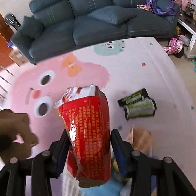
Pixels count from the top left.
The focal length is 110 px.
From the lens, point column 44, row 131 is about 26.2 centimeters away.
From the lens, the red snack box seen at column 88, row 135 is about 8.9 centimeters away.
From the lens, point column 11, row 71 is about 164.1 centimeters away.
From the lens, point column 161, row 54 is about 31.1 centimeters away.
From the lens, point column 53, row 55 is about 118.9 centimeters away.
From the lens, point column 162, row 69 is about 28.3 centimeters away.
